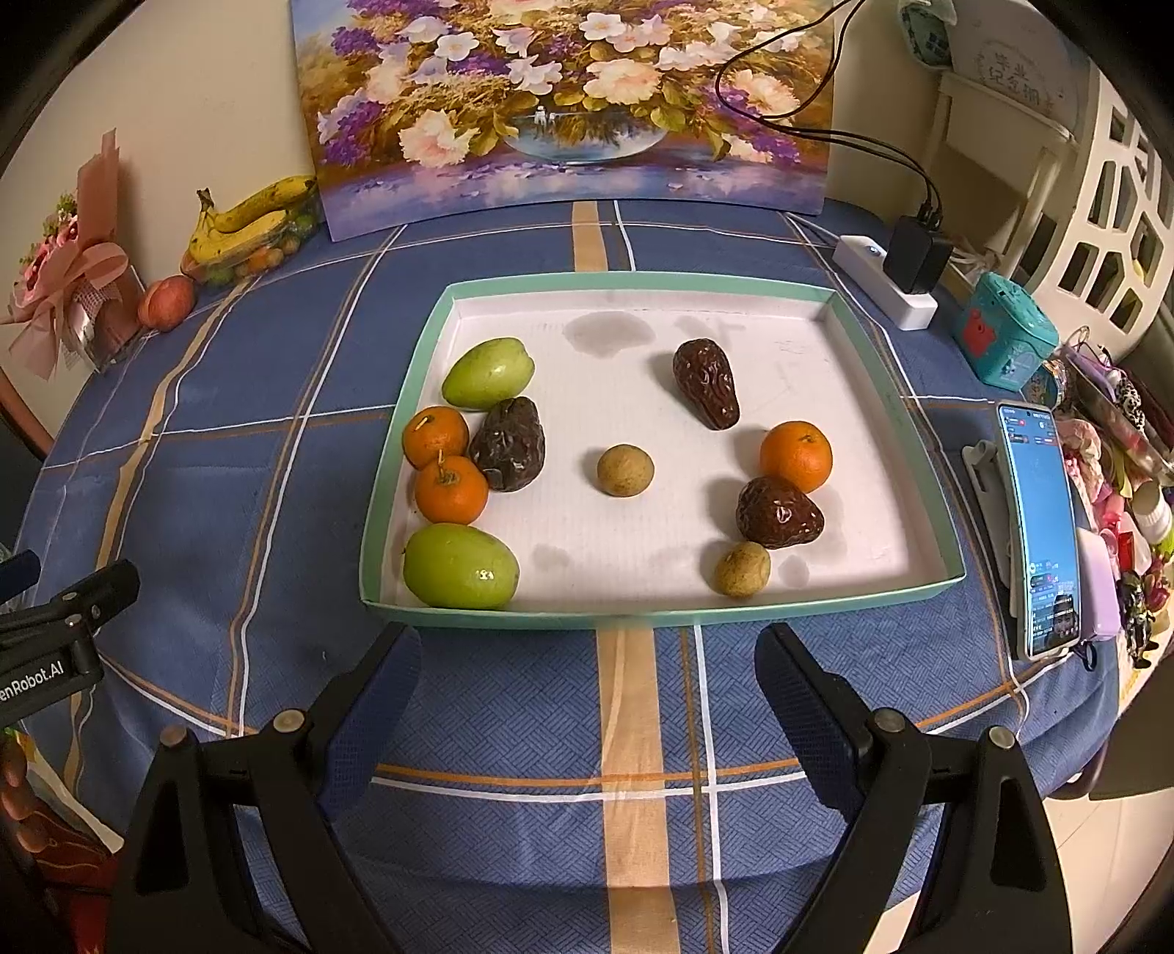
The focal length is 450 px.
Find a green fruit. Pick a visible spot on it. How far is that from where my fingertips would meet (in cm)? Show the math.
Where the fingertips would meet: at (588, 627), depth ≈ 12.9 cm
Green fruit: at (454, 568), depth ≈ 17.6 cm
Forward = object depth - fingertip depth = 17.6 - 12.9 = 4.7 cm
Right of the fingertips ≈ -5.4 cm
Down from the fingertips ≈ -1.0 cm
Straight-line distance = sqrt(forward^2 + right^2 + down^2) = sqrt(4.7^2 + (-5.4)^2 + (-1.0)^2) = 7.2 cm
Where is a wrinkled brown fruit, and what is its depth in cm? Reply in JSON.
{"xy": [776, 514], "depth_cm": 18.8}
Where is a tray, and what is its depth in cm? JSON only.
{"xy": [601, 336], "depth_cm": 28.7}
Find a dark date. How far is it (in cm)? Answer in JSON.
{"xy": [703, 372], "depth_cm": 23.4}
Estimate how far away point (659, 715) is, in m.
0.175
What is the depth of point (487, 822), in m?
0.151
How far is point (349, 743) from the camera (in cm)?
6.7
